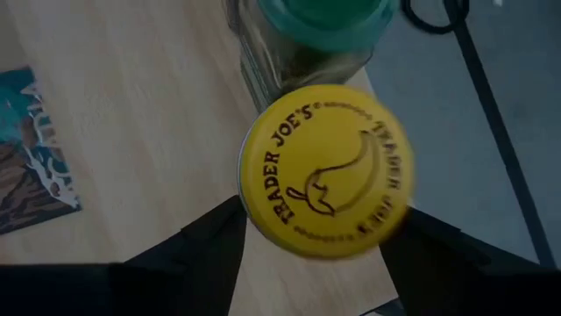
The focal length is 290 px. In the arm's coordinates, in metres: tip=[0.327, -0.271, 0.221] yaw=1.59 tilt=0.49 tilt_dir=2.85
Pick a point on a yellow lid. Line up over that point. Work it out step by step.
Yellow lid: at (326, 171)
Spot straight below the gripper: (309, 207)
Offset right in the picture: about -0.004 m
Offset up in the picture: about 0.012 m
Picture right, in the arm's axes = (cos(yaw), sin(yaw)) = (cos(1.59), sin(1.59)) = (-0.019, 1.000)
Picture up, in the arm's axes = (-sin(yaw), cos(yaw)) = (-1.000, -0.019)
Move = offset right * picture right + offset up * picture up = -0.004 * (-0.019, 1.000) + 0.012 * (-1.000, -0.019) = (-0.012, -0.004) m
New position = tip + move = (0.327, -0.271) + (-0.012, -0.004) = (0.315, -0.275) m
Length of the move = sqrt((-0.012)^2 + (-0.004)^2) = 0.013 m
Lined up before the move (within 0.02 m)? 0.013 < 0.02, so yes
